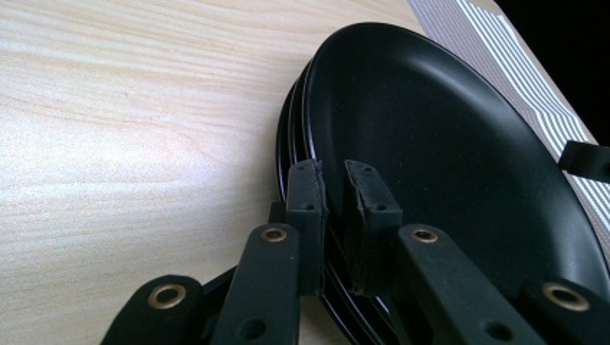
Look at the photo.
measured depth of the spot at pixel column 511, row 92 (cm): 40.9
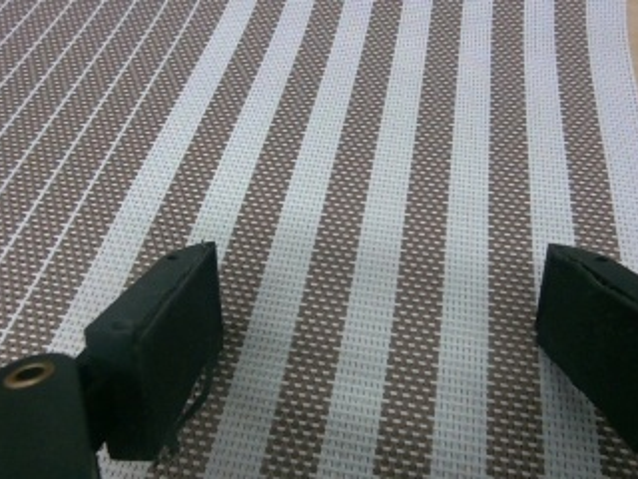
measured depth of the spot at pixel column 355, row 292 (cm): 10.8
